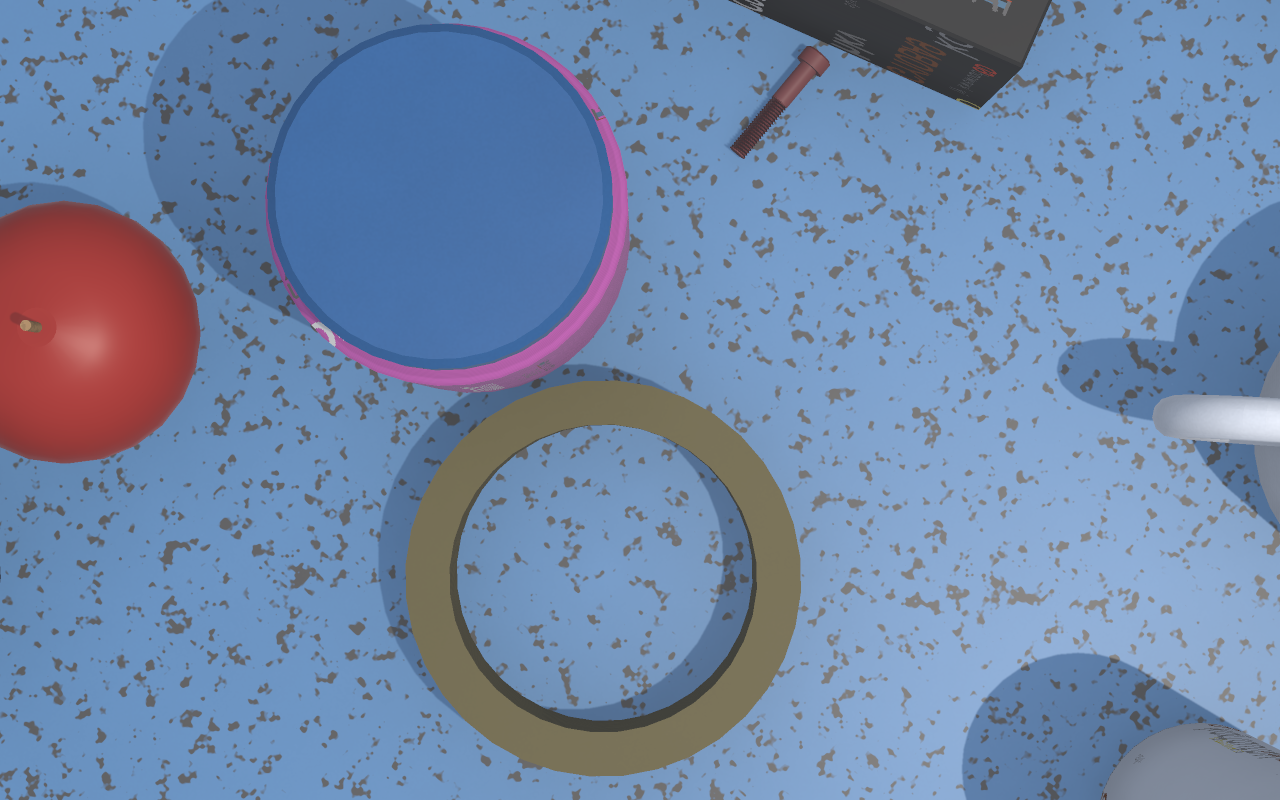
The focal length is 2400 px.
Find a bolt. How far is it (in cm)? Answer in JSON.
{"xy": [782, 99], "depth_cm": 61.1}
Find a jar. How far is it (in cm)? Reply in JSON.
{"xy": [449, 208], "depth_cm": 50.4}
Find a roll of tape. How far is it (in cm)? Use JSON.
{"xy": [538, 723], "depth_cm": 59.1}
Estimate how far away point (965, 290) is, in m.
0.62
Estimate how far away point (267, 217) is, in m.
0.52
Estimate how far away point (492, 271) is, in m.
0.50
